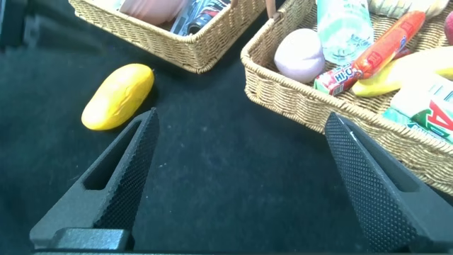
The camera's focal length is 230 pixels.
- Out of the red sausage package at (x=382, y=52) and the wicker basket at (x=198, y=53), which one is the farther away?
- The wicker basket
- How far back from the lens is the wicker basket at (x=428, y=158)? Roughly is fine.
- 21 centimeters
